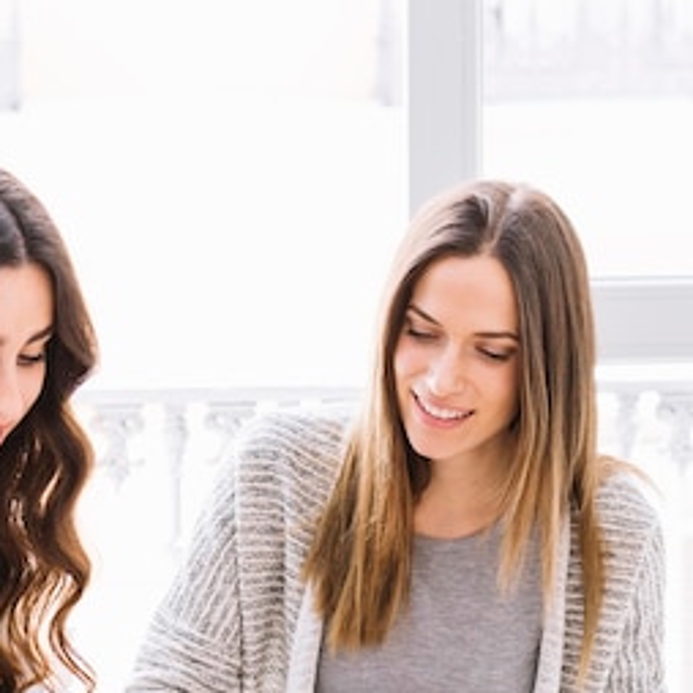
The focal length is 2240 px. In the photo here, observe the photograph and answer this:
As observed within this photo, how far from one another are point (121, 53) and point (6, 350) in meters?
3.05

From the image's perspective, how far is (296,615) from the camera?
2326mm

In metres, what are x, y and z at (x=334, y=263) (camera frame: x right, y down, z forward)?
(-0.02, -0.17, 4.60)

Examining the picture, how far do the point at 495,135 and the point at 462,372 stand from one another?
872mm

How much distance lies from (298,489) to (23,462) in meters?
0.37

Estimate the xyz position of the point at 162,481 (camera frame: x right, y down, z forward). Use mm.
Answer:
(-276, 202, 3398)

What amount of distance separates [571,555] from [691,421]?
2.85 feet

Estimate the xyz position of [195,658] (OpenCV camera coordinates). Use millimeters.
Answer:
(-154, 320, 2321)

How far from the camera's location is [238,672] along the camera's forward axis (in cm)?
235

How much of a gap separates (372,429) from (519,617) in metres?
0.24

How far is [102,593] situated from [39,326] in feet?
6.18

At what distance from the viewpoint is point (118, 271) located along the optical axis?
452cm

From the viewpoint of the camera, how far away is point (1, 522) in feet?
6.75

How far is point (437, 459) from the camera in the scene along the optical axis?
2339 mm

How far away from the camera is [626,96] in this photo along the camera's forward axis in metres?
3.07

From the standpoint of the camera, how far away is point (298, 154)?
15.2ft

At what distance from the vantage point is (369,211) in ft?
15.5

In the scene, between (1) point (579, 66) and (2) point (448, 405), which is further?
(1) point (579, 66)

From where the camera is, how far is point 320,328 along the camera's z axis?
465 cm
